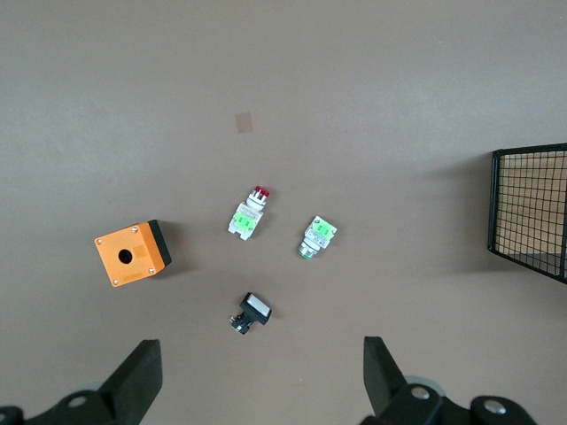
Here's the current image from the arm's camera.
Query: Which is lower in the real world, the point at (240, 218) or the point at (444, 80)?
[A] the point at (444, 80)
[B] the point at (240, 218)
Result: [A]
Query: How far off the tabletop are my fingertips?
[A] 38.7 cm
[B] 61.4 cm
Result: [A]
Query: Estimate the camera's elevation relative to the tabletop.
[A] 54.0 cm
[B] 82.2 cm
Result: [A]
